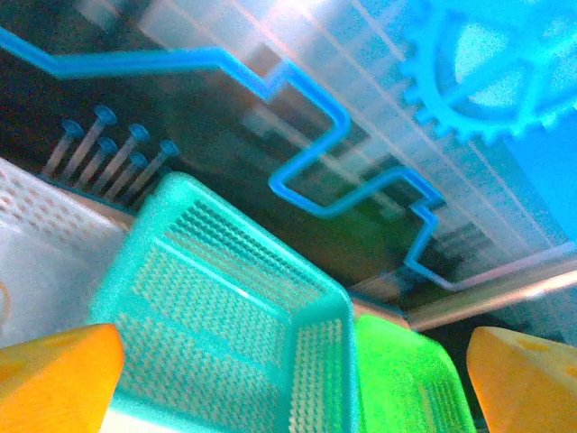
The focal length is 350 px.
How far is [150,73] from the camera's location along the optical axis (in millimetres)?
331

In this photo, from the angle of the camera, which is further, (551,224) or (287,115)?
(551,224)

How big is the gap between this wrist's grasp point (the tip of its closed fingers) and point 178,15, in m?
0.30

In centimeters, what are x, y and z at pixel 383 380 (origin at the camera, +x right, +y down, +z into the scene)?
(19.2, 33.2, 70.5)

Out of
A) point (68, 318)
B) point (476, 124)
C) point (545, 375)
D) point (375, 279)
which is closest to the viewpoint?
point (545, 375)

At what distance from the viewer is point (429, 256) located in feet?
2.28

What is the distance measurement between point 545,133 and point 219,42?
0.41 m

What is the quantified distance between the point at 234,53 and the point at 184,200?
0.628 feet

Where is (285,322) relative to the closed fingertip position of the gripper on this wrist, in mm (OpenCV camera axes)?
(-6, 141, 486)

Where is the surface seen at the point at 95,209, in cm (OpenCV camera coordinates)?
(-24.9, -0.8, 45.0)

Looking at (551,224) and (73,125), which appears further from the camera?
(551,224)

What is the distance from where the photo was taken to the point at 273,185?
0.48m

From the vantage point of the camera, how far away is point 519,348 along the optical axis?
76 millimetres

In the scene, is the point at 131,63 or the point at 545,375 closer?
the point at 545,375

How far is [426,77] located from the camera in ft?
1.19

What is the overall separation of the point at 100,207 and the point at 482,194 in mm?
554

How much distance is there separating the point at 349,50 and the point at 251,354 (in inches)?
16.20

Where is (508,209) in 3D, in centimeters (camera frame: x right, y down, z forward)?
(36.5, -1.0, 57.8)

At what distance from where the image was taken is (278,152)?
0.43 m

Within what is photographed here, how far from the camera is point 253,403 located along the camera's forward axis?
0.47 metres

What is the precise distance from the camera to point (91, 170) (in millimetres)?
423

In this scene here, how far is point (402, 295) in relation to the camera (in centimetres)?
85.2

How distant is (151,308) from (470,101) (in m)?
0.45

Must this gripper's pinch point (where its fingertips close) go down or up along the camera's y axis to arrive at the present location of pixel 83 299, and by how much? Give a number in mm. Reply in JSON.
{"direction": "down", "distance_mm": 57}

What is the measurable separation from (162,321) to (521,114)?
1.642 ft

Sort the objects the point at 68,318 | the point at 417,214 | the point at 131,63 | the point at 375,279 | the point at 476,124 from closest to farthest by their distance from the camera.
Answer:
the point at 131,63, the point at 68,318, the point at 476,124, the point at 417,214, the point at 375,279

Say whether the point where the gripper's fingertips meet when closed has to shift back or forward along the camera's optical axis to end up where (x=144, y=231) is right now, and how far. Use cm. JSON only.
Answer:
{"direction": "forward", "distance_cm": 26.0}
